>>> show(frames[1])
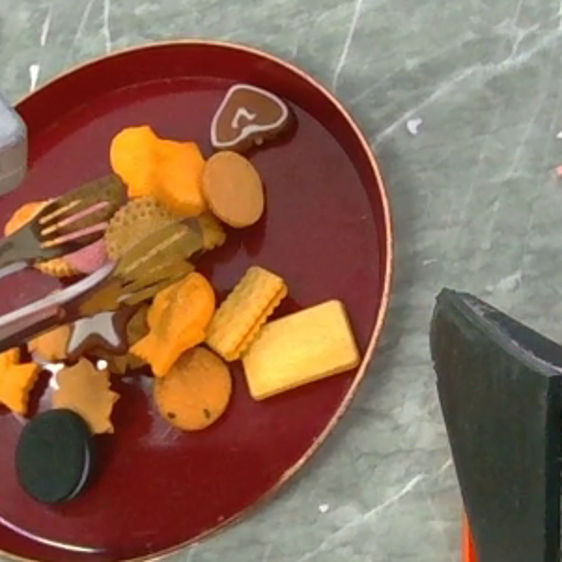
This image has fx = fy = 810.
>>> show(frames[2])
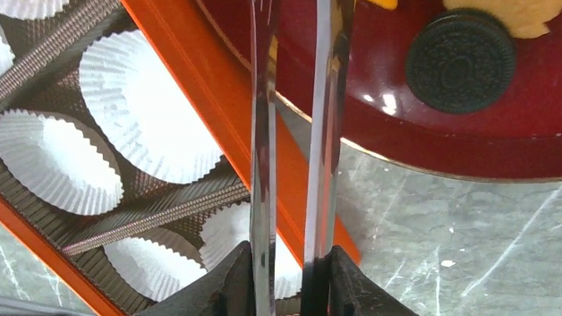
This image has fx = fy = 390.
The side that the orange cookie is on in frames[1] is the left.
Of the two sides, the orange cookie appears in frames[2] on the right.
